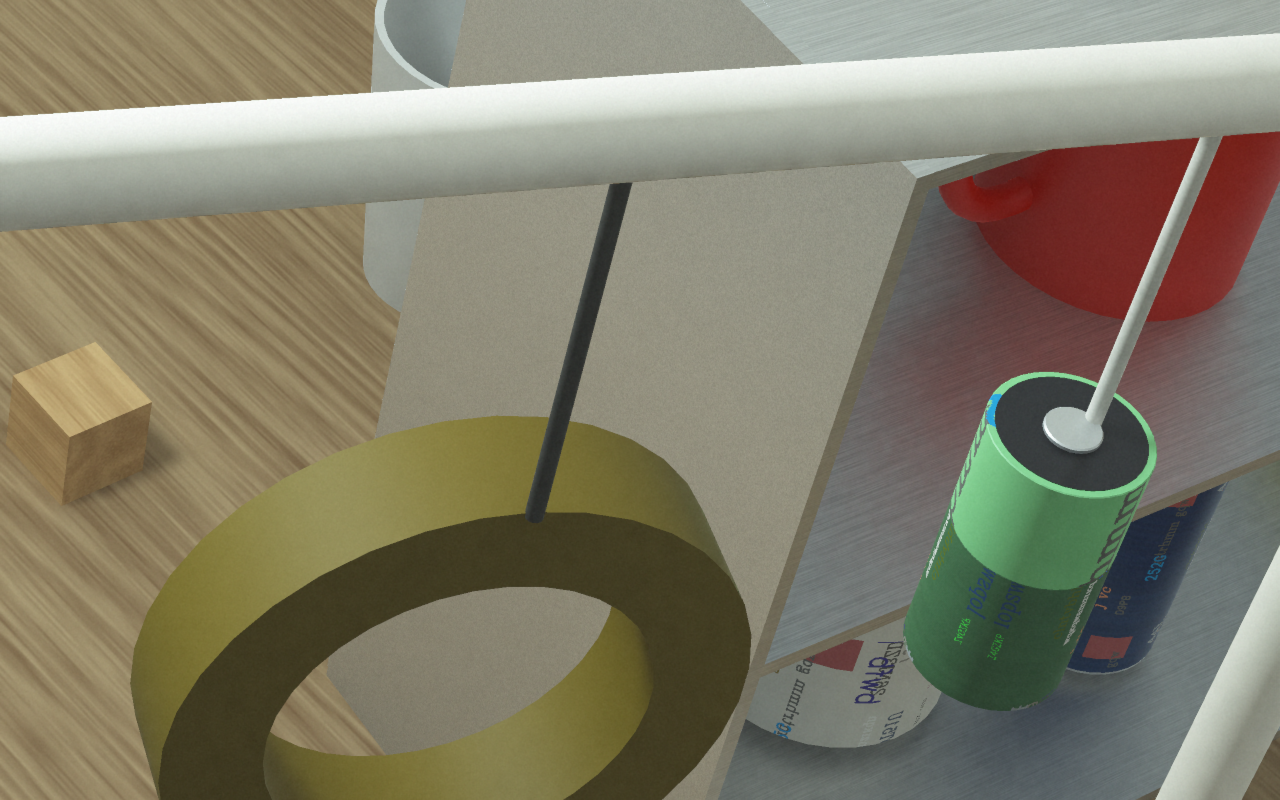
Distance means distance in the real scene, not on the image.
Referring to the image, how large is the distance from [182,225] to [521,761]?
53.2 cm

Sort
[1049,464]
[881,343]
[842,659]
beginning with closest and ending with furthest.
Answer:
[1049,464] → [881,343] → [842,659]

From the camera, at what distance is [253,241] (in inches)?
45.47

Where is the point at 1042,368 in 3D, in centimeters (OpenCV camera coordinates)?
(11.3, -0.9, 93.1)

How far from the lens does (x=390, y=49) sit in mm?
1072

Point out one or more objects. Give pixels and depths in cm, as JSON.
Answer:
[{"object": "battery", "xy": [1027, 541], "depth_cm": 61.3}, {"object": "block", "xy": [78, 423], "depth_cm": 103.2}]

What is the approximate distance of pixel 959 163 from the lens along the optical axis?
0.722m

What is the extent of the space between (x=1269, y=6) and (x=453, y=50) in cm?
40.7

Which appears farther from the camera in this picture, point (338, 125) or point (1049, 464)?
point (1049, 464)

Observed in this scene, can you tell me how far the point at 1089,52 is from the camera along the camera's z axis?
1.795ft

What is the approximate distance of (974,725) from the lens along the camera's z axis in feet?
3.456

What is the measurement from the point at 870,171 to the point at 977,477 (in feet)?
0.422

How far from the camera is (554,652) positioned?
2.957ft

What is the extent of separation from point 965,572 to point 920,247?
342 millimetres

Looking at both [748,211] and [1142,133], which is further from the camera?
[748,211]

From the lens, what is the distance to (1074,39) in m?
0.764

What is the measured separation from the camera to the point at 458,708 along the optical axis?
3.136 feet

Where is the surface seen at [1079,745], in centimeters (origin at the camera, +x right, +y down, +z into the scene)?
(14.0, 11.0, 105.6)
